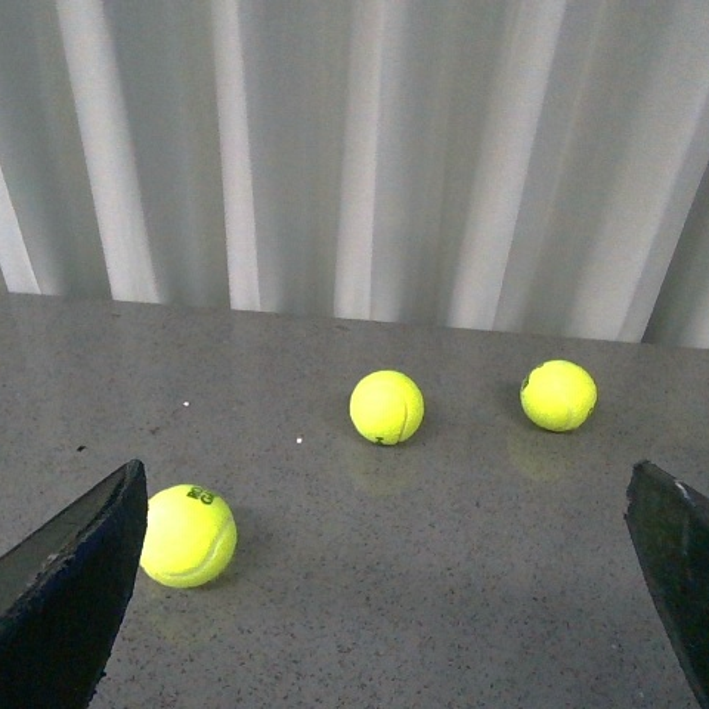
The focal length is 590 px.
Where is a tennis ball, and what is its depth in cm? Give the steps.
Position in the image: (189, 542)
Endpoints: (183, 587), (197, 486)
Size in pixels = sqrt((197 - 183)^2 + (587 - 486)^2) = 102 px
Physical size: about 6.5 cm
Distance from the camera = focal length * physical size / size in pixels = 590 * 6.5 / 102 = 37.6 cm
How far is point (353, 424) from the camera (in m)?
0.571
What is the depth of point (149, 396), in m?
0.592
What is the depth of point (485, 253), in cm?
70.3
